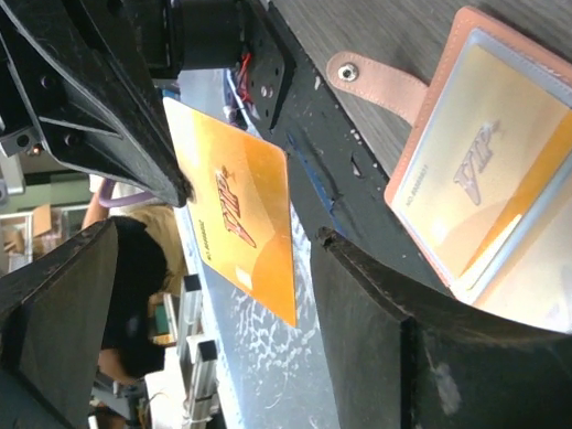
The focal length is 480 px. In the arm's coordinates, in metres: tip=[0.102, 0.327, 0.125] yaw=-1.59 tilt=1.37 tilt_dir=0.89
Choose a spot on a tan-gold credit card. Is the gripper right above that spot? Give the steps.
Tan-gold credit card: at (504, 132)
Spot straight below the gripper: (278, 226)
Error right in the image ≈ 0.001 m
Error up in the image ≈ 0.028 m
Image right, in the arm's axes = (cos(yaw), sin(yaw)) = (cos(-1.59), sin(-1.59)) = (-0.019, -1.000)
Image up, in the arm's axes = (-sin(yaw), cos(yaw)) = (1.000, -0.019)
Move = error right × image right + error up × image up = 0.001 × (-0.019, -1.000) + 0.028 × (1.000, -0.019) = (0.028, -0.002) m
New position = tip + move = (0.102, 0.327) + (0.028, -0.002) = (0.130, 0.325) m
Length of the move = √(0.028² + (-0.002)²) = 0.028 m
Lined up (within 0.02 m)? 0.028 ≥ 0.02, so no
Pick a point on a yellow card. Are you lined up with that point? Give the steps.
Yellow card: at (231, 163)
Spot straight below the gripper: (278, 226)
Error right in the image ≈ -0.013 m
Error up in the image ≈ 0.019 m
Image right, in the arm's axes = (cos(yaw), sin(yaw)) = (cos(-1.59), sin(-1.59)) = (-0.019, -1.000)
Image up, in the arm's axes = (-sin(yaw), cos(yaw)) = (1.000, -0.019)
Move = error right × image right + error up × image up = -0.013 × (-0.019, -1.000) + 0.019 × (1.000, -0.019) = (0.019, 0.013) m
New position = tip + move = (0.102, 0.327) + (0.019, 0.013) = (0.121, 0.340) m
Length of the move = √(0.019² + 0.013²) = 0.023 m
Lined up (within 0.02 m)? 0.023 ≥ 0.02, so no
